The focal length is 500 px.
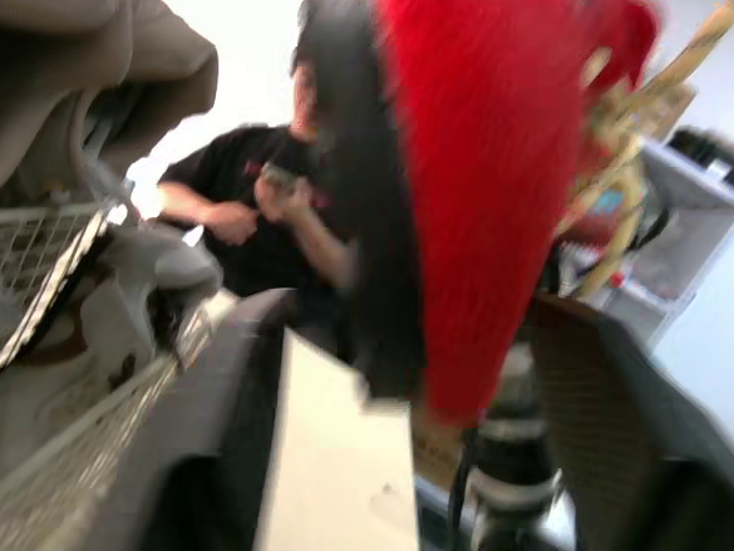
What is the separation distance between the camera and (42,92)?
0.17 metres

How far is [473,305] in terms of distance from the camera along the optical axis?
0.279ft

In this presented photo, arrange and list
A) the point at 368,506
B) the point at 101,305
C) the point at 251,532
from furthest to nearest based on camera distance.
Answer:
the point at 368,506 > the point at 101,305 > the point at 251,532

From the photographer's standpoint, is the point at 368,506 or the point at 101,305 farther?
the point at 368,506

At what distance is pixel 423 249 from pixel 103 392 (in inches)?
8.23

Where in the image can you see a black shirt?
(255, 260)

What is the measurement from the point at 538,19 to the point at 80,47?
0.15 metres

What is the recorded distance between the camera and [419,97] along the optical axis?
0.242ft

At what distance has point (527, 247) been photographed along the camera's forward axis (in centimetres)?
8.2

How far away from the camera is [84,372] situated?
22.5 centimetres

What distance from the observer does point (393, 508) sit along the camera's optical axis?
50.6 centimetres

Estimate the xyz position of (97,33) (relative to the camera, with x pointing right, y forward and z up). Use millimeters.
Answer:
(-83, 148, 75)

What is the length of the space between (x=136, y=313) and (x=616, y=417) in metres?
0.21

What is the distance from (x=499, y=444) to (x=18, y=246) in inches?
11.46

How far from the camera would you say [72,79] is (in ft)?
0.54

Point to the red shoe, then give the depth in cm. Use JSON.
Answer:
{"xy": [483, 155], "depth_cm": 7.4}

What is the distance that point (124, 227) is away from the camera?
0.25m

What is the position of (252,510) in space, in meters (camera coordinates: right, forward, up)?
(-0.016, 0.071, -0.034)

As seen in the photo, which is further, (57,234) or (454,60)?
(57,234)
